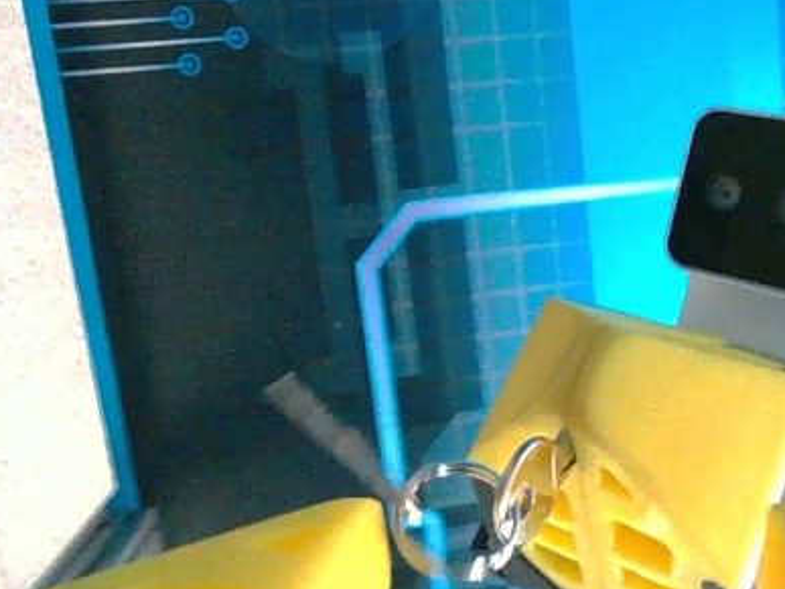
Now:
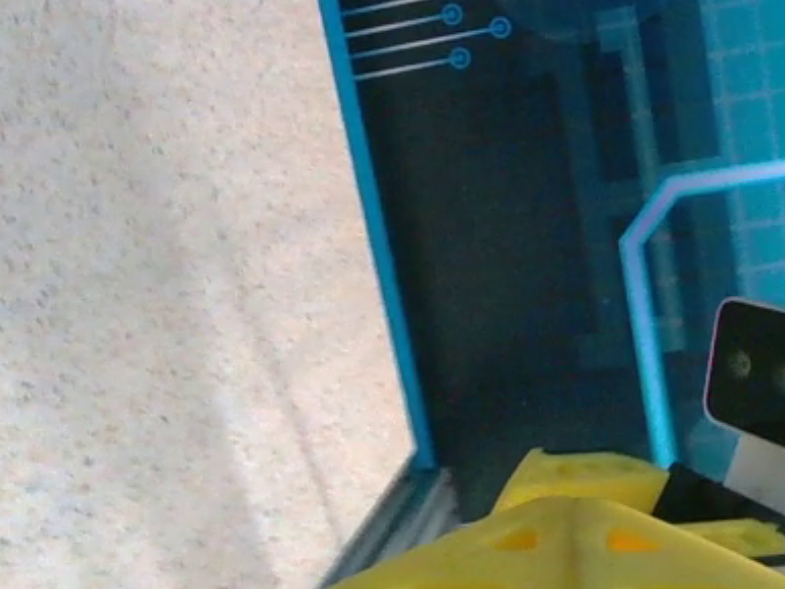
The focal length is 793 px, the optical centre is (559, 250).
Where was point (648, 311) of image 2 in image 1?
[383, 336]
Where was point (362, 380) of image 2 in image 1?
[52, 410]
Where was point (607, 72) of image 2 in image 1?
[349, 93]
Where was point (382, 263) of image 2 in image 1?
[85, 281]
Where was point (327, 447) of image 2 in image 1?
[2, 486]
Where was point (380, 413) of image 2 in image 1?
[73, 447]
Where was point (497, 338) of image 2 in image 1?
[219, 364]
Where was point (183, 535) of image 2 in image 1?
out of view
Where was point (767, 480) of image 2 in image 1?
moved
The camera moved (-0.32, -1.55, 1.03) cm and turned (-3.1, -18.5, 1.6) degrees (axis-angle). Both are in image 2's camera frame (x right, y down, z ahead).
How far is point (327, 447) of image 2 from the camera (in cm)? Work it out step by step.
Match in image 1: (2, 486)
Lens distortion: too large to triangulate
Depth ≈ 52.7 cm
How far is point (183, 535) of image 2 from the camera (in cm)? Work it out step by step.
Match in image 1: out of view, so can't triangulate
Depth ≈ 37.5 cm
